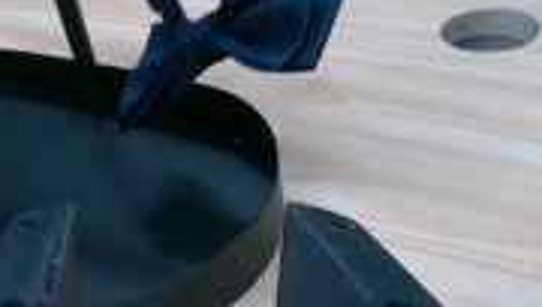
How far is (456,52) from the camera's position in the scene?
0.40 metres

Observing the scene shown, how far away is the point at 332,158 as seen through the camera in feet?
1.10

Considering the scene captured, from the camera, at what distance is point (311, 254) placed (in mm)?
94

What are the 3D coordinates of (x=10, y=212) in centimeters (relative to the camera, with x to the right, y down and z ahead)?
(-13.5, 2.9, 32.3)

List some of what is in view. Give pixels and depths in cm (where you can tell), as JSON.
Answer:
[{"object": "bow tie", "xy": [248, 22]}, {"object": "upright post", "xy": [67, 1], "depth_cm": 33.2}]

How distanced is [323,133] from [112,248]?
0.12 meters

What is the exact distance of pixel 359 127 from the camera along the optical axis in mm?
351

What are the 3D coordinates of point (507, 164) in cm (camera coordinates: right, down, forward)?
(10.1, 0.6, 31.7)

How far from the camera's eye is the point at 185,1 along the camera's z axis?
50.1cm

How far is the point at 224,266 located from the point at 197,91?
0.407 ft

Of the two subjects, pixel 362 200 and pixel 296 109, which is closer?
pixel 362 200

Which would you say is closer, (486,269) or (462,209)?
(486,269)

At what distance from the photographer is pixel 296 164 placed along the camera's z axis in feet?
1.09

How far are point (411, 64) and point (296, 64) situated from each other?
0.539 feet

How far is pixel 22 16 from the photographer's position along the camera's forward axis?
53.1 centimetres

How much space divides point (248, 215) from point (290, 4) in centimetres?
10.1

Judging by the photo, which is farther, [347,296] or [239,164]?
[239,164]

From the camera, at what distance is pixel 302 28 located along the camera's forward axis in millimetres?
241
